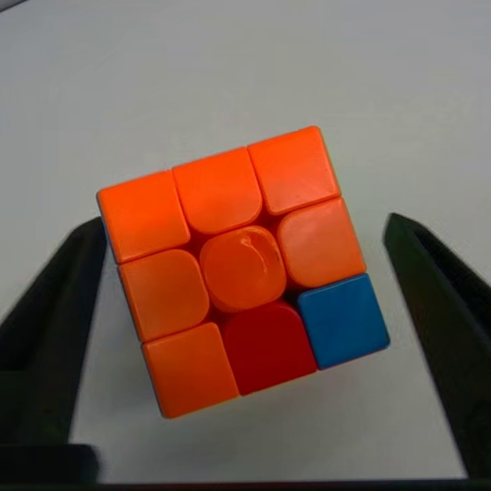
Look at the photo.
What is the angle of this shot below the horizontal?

82°

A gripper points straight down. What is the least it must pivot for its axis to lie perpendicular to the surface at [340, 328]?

2°

